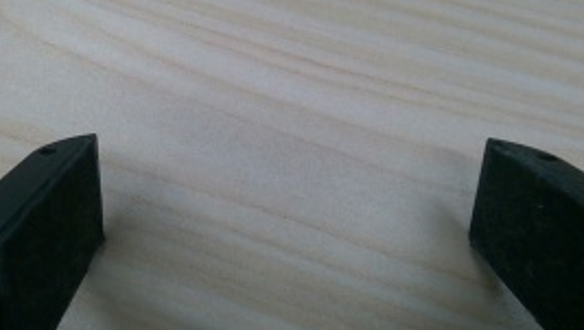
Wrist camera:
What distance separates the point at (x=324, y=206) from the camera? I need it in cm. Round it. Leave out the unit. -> 11
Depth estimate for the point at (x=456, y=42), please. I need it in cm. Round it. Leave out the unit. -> 13
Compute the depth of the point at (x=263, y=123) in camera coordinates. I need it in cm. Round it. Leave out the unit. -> 11
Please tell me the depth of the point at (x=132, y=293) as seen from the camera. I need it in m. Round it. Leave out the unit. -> 0.09
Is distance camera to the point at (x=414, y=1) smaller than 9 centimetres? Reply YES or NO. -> NO
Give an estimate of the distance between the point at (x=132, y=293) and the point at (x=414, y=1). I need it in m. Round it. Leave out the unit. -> 0.11
